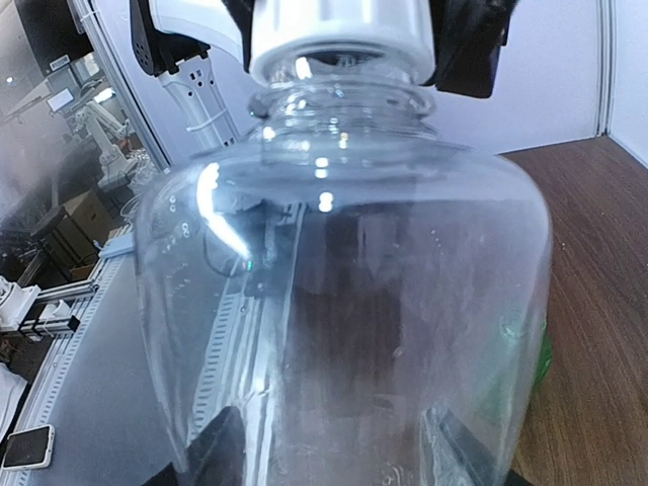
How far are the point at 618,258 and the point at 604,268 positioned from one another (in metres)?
0.032

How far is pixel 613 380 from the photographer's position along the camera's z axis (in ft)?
0.846

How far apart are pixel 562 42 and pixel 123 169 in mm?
1431

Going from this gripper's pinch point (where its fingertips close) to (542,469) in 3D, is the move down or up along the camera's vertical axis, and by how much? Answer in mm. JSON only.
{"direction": "down", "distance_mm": 160}

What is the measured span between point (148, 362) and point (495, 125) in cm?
78.4

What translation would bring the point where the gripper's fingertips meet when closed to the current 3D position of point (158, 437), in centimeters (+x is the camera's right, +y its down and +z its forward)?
(-22.9, 20.7, 27.5)

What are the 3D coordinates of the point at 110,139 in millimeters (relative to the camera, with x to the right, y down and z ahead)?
(-849, -396, 1112)

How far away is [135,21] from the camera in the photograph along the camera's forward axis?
29.9 centimetres

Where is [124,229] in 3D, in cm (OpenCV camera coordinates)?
(-58.5, -3.3, 86.3)

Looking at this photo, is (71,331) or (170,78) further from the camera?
(71,331)

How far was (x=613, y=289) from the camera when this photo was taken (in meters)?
0.332

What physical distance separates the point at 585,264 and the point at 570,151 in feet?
1.051

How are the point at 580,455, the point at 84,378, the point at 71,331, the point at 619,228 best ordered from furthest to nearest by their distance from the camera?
the point at 71,331 > the point at 84,378 > the point at 619,228 > the point at 580,455

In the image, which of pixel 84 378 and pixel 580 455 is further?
pixel 84 378

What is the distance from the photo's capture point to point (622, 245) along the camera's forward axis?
1.212ft

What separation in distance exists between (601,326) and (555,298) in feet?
0.237

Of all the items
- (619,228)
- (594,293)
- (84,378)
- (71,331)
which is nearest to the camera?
(594,293)

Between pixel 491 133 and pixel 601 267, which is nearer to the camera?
pixel 601 267

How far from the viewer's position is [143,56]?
0.341 m

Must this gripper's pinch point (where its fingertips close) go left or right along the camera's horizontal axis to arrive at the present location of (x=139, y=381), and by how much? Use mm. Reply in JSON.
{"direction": "left", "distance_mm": 296}

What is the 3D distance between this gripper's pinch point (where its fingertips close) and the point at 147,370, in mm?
490

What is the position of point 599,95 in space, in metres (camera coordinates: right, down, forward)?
(0.611, -0.328, 0.557)

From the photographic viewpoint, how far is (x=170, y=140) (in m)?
0.673

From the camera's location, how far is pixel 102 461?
34.8 centimetres

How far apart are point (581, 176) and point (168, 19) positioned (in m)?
0.673

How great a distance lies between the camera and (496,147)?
66.2 centimetres

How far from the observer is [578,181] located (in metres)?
0.493
